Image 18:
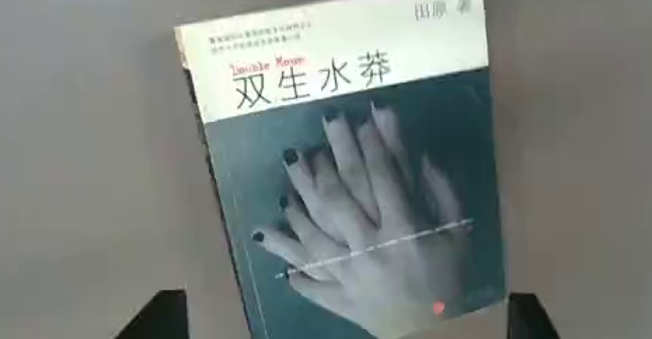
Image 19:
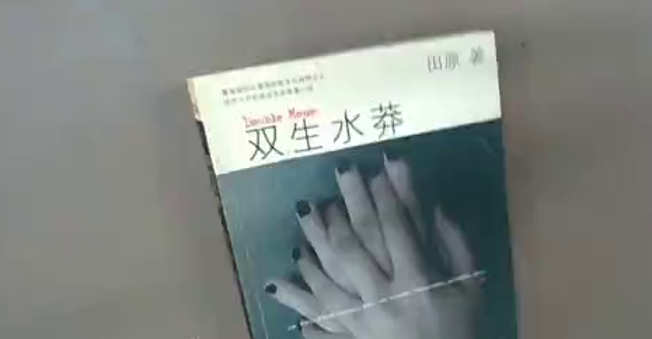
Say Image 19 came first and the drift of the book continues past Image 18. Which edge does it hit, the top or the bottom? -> The top.
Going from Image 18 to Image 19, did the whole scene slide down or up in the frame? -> Down.
